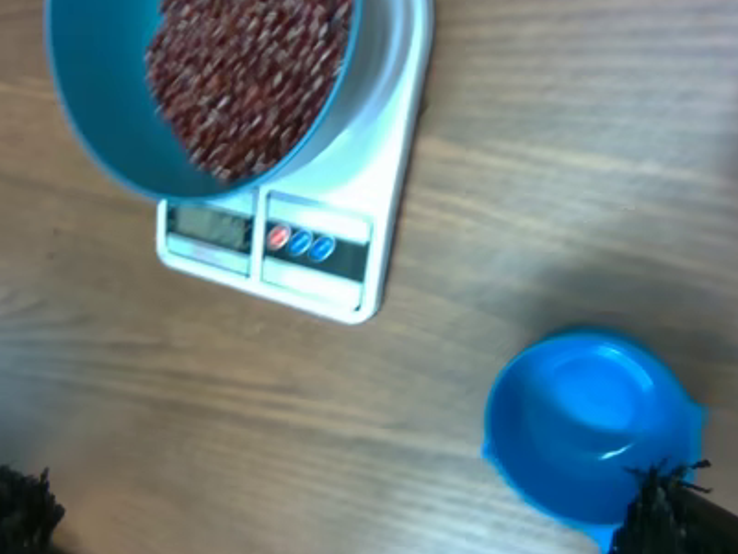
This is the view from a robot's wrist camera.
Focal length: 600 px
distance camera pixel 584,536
316 mm
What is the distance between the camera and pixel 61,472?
465 mm
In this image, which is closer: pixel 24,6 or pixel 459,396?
pixel 459,396
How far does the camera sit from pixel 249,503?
397 mm
